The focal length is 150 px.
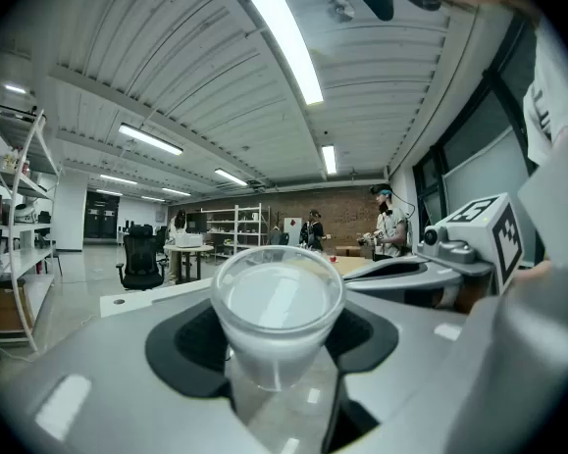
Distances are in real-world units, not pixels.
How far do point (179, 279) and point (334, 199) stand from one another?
4401 mm

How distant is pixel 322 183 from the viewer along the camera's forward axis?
4032 millimetres

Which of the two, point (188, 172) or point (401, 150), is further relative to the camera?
point (188, 172)

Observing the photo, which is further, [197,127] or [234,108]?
[197,127]

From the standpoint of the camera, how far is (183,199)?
555.9 centimetres

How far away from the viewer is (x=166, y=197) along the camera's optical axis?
5.088m

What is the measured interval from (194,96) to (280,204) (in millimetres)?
3772

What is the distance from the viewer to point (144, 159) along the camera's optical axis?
2.569 m

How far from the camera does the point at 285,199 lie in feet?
15.628

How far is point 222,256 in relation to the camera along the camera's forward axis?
4.800m

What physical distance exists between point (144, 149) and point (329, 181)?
15.791 feet

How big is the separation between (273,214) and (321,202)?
1.609 m

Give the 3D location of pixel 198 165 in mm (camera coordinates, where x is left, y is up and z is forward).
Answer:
(2294, 1655, 3411)

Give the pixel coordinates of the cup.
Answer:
(278,311)

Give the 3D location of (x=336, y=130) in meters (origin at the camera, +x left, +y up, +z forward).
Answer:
(-0.921, 1.622, 2.155)

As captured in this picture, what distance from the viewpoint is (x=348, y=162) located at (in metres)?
3.238

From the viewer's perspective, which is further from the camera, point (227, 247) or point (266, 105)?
point (227, 247)

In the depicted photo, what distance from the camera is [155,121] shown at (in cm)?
139.5
